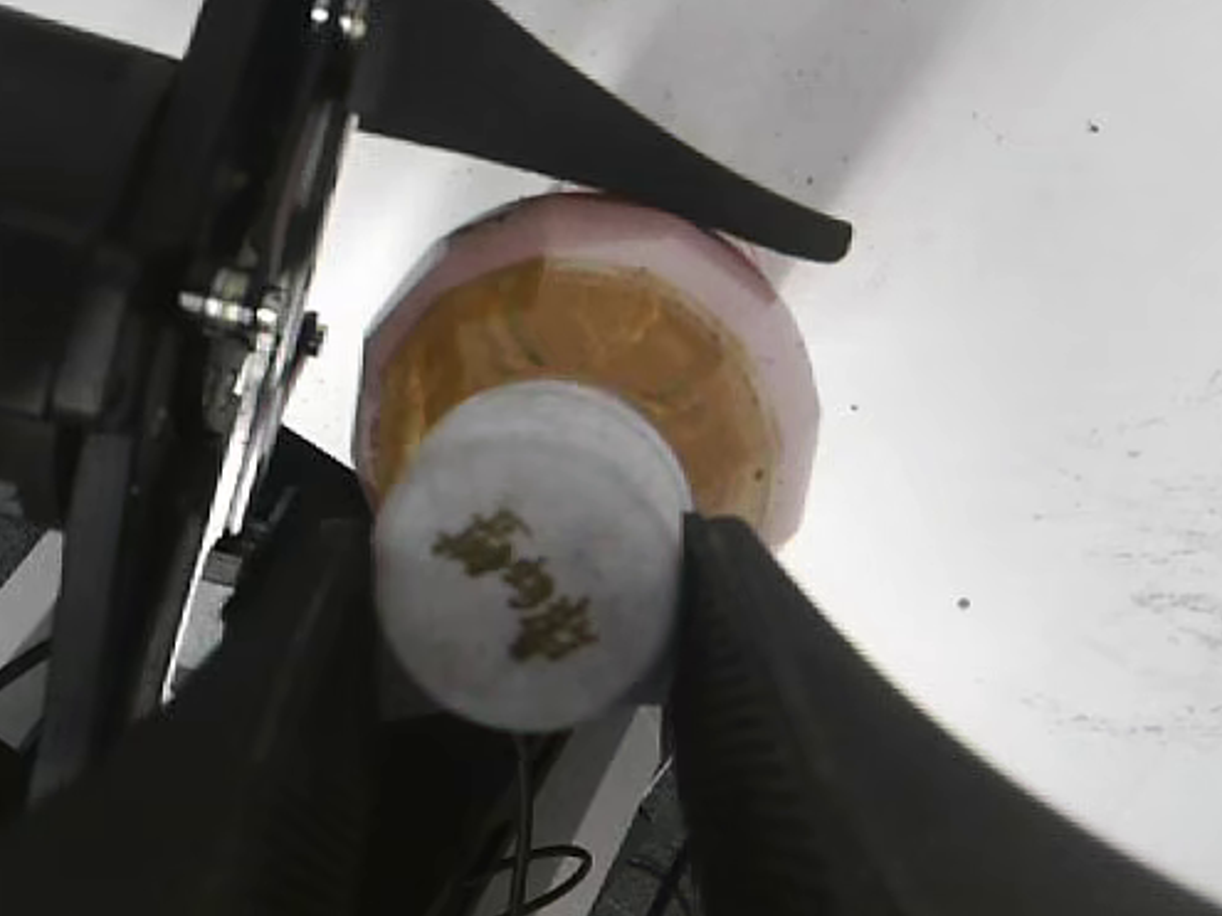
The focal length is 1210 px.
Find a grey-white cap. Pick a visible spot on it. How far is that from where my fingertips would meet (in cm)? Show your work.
Where the fingertips would meet: at (533, 612), depth ≈ 12.1 cm
Grey-white cap: at (529, 527), depth ≈ 11.0 cm
Ahead = object depth - fingertip depth = 11.0 - 12.1 = -1.1 cm
Right of the fingertips ≈ 0.0 cm
Down from the fingertips ≈ -1.0 cm
Distance = √(ahead² + right² + down²) = √((-1.1)² + 0.0² + (-1.0)²) = 1.5 cm
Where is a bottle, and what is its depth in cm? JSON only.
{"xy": [529, 361], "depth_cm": 14.2}
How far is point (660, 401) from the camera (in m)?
0.141
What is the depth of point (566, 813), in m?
0.829
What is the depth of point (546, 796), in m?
0.811
